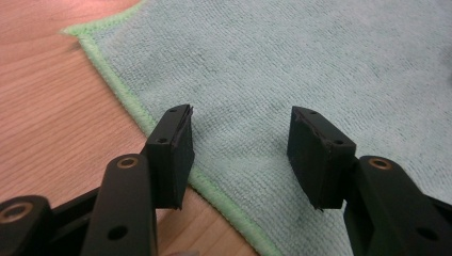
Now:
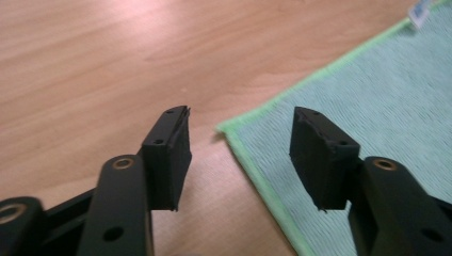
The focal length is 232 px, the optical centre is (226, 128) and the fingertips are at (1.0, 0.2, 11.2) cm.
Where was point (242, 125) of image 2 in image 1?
[100, 29]
